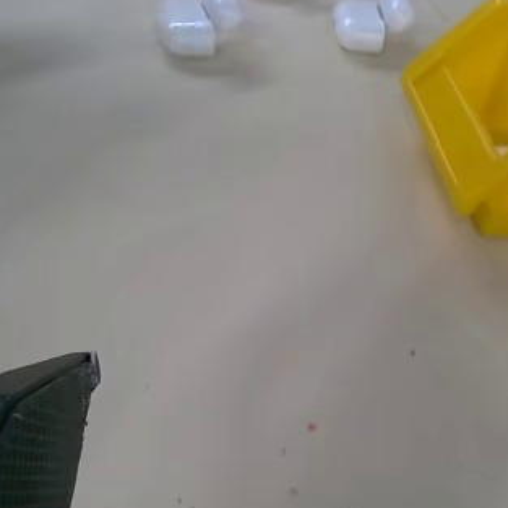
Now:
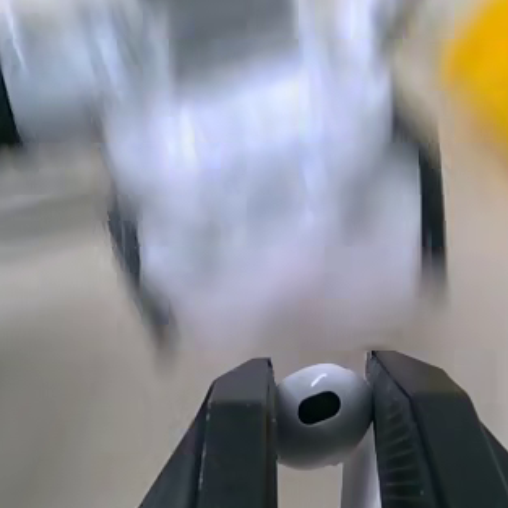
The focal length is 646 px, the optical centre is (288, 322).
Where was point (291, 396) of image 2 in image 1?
moved
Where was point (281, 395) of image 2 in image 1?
on the gripper
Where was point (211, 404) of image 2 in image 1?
on the gripper
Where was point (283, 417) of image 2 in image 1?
on the gripper
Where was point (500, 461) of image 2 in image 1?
on the gripper
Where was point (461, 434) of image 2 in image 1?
on the gripper
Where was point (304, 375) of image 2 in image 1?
moved
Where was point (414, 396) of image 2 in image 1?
on the gripper
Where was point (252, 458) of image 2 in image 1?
on the gripper
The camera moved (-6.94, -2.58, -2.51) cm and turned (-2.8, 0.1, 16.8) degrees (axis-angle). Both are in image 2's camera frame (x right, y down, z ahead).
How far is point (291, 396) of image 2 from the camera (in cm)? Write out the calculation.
Match in image 1: it moved, so can't triangulate
Depth by eye ≈ 9.5 cm
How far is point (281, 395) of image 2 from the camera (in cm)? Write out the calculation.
Match in image 1: it moves with the camera, so can't triangulate
Depth by eye ≈ 9.5 cm
